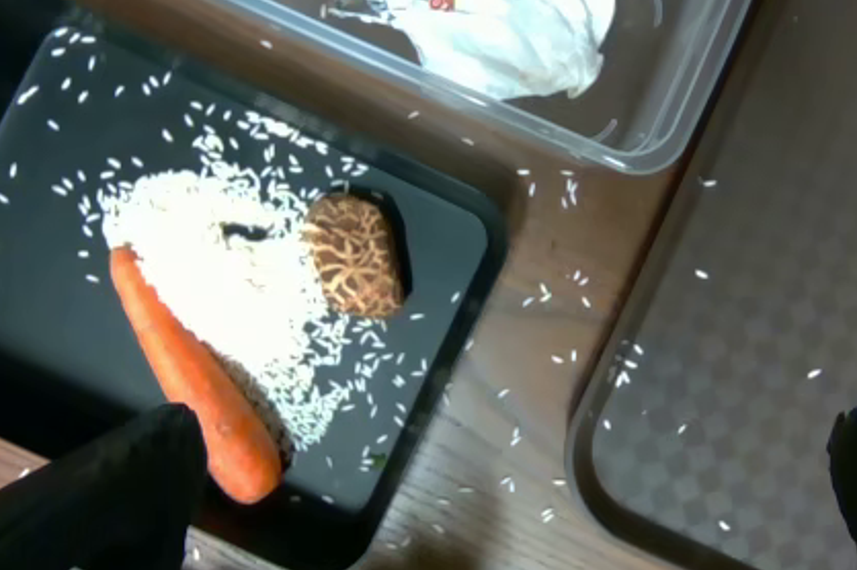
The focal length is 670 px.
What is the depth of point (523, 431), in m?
0.338
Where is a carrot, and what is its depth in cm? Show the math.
Location: (193, 378)
Endpoints: (120, 249), (264, 495)
Size in the image = sqrt((264 - 120)^2 + (495 - 249)^2) = 285 px
True size ≈ 14.1 cm
Depth = focal length * true size / size in the image = 670 * 14.1 / 285 = 33.1 cm
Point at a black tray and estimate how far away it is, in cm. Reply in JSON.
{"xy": [1, 341], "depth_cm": 33.0}
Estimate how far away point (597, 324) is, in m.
0.340
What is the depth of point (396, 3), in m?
0.325
